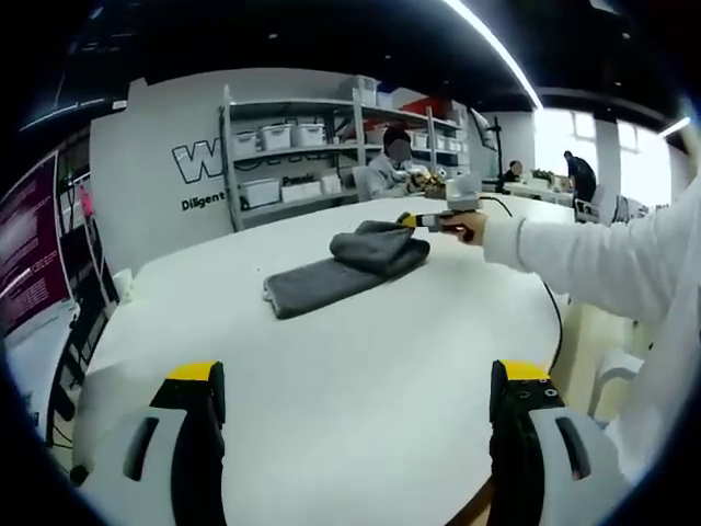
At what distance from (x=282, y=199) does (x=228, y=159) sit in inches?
30.92

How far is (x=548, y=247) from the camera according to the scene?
245 mm

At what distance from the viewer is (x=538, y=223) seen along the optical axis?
274 millimetres

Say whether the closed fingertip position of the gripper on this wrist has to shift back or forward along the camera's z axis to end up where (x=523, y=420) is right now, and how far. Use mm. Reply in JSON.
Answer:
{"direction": "back", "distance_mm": 68}

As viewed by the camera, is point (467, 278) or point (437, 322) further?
point (467, 278)

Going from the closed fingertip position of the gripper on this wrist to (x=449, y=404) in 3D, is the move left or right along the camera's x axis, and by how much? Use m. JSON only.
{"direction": "right", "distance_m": 0.098}

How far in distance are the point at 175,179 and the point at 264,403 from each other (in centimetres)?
269.0

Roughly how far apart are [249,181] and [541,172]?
448.7 centimetres

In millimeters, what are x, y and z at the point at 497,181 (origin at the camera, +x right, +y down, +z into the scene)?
(1360, -785, 1820)

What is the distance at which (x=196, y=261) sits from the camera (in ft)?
2.258

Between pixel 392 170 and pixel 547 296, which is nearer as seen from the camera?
pixel 547 296

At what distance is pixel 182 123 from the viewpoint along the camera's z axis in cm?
166.6

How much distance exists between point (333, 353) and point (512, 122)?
698.3cm

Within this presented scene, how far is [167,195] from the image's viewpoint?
181.9 cm

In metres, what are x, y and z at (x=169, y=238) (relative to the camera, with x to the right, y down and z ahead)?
(-2.064, -0.279, 1.954)

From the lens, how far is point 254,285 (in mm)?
482

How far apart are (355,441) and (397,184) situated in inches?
68.63

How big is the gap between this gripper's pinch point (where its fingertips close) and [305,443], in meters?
0.131

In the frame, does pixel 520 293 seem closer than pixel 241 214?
Yes

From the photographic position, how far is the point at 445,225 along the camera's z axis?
1.491 feet

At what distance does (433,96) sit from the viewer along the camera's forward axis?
3.974m

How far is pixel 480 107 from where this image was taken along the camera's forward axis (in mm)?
4502

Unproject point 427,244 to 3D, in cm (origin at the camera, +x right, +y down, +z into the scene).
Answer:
(17.1, -4.4, 53.1)

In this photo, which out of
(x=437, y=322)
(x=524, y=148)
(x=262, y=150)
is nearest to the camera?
(x=437, y=322)

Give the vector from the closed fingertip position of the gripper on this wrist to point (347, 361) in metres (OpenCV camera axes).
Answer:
(-0.007, 0.069, 0.144)

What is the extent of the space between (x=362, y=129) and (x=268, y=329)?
8.779 ft

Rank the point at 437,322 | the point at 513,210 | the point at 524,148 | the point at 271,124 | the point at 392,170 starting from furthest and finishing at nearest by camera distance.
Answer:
the point at 524,148 → the point at 271,124 → the point at 392,170 → the point at 513,210 → the point at 437,322
